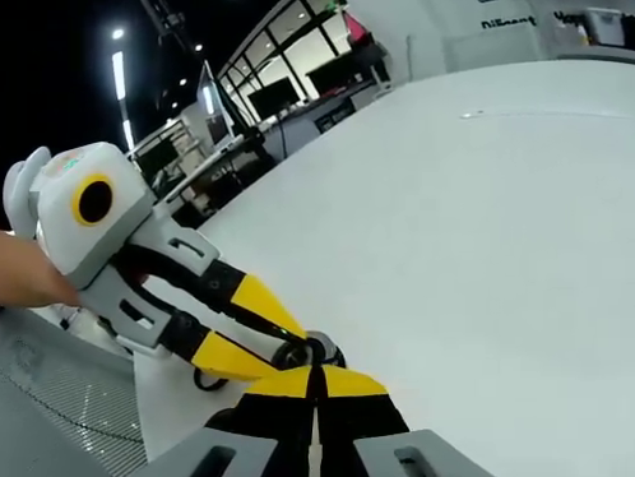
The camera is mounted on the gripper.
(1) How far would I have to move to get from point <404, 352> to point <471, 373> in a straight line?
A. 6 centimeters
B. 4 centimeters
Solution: B. 4 centimeters
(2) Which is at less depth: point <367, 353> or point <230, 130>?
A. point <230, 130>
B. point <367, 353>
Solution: B. point <367, 353>
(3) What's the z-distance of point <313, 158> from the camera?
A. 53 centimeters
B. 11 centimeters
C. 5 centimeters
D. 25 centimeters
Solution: A. 53 centimeters
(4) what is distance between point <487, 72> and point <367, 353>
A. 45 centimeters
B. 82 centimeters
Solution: B. 82 centimeters
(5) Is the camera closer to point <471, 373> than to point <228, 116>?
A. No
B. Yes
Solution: B. Yes
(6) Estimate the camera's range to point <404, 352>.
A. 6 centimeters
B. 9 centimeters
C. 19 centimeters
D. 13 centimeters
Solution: D. 13 centimeters
